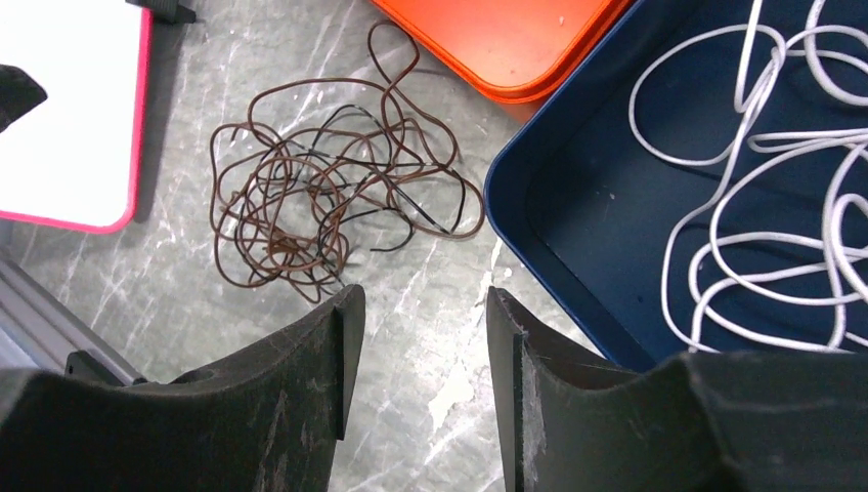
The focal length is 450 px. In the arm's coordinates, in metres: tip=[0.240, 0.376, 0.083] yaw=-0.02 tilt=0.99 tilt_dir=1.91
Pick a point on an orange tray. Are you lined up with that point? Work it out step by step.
Orange tray: at (514, 43)
Spot straight below the gripper: (500, 286)
Error right in the image ~ 0.009 m
Error up in the image ~ 0.113 m
Image right, in the arm's axes = (cos(yaw), sin(yaw)) = (cos(-0.02), sin(-0.02)) = (1.000, -0.020)
Image up, in the arm's axes = (-sin(yaw), cos(yaw)) = (0.020, 1.000)
Move = error right * image right + error up * image up = 0.009 * (1.000, -0.020) + 0.113 * (0.020, 1.000) = (0.011, 0.113) m
Target = tip + move = (0.240, 0.376) + (0.011, 0.113) = (0.251, 0.489) m
Length of the move = sqrt(0.011**2 + 0.113**2) = 0.114 m
Lined up (within 0.02 m)? 0.114 >= 0.02, so no
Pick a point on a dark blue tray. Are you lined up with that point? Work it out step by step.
Dark blue tray: at (589, 202)
Spot straight below the gripper: (500, 286)
Error right in the image ~ 0.041 m
Error up in the image ~ 0.037 m
Image right, in the arm's axes = (cos(yaw), sin(yaw)) = (cos(-0.02), sin(-0.02)) = (1.000, -0.020)
Image up, in the arm's axes = (-sin(yaw), cos(yaw)) = (0.020, 1.000)
Move = error right * image right + error up * image up = 0.041 * (1.000, -0.020) + 0.037 * (0.020, 1.000) = (0.042, 0.036) m
Target = tip + move = (0.240, 0.376) + (0.042, 0.036) = (0.282, 0.412) m
Length of the move = sqrt(0.042**2 + 0.036**2) = 0.055 m
Lined up (within 0.02 m)? 0.055 >= 0.02, so no
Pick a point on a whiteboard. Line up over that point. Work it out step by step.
Whiteboard: at (77, 43)
Spot straight below the gripper: (500, 286)
Error right in the image ~ -0.282 m
Error up in the image ~ 0.159 m
Image right, in the arm's axes = (cos(yaw), sin(yaw)) = (cos(-0.02), sin(-0.02)) = (1.000, -0.020)
Image up, in the arm's axes = (-sin(yaw), cos(yaw)) = (0.020, 1.000)
Move = error right * image right + error up * image up = -0.282 * (1.000, -0.020) + 0.159 * (0.020, 1.000) = (-0.279, 0.165) m
Target = tip + move = (0.240, 0.376) + (-0.279, 0.165) = (-0.039, 0.541) m
Length of the move = sqrt((-0.279)**2 + 0.165**2) = 0.324 m
Already lined up (within 0.02 m)? 0.324 >= 0.02, so no
